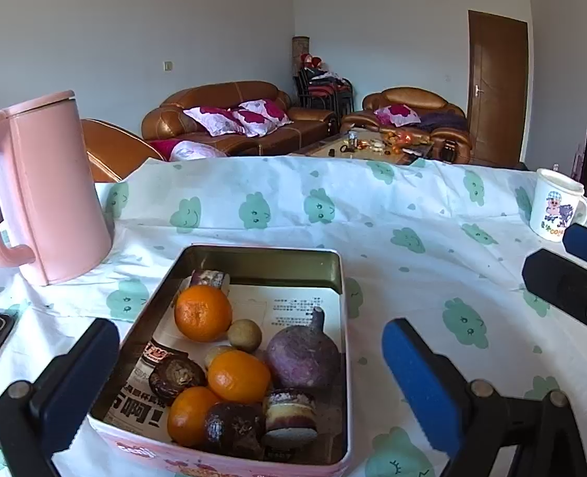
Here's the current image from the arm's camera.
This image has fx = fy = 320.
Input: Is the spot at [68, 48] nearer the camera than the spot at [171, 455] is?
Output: No.
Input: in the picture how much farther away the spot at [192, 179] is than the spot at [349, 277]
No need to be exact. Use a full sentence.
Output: Relative to the camera, the spot at [192, 179] is deeper than the spot at [349, 277] by 12 cm.
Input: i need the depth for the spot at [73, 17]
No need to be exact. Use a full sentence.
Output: The depth of the spot at [73, 17] is 153 cm.
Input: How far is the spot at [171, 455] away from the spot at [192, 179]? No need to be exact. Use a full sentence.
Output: The straight-line distance between the spot at [171, 455] and the spot at [192, 179] is 38 cm.
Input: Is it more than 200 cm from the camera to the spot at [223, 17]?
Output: Yes.
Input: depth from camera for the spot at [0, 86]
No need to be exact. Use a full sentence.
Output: Seen from the camera, the spot at [0, 86] lies at a depth of 124 cm.
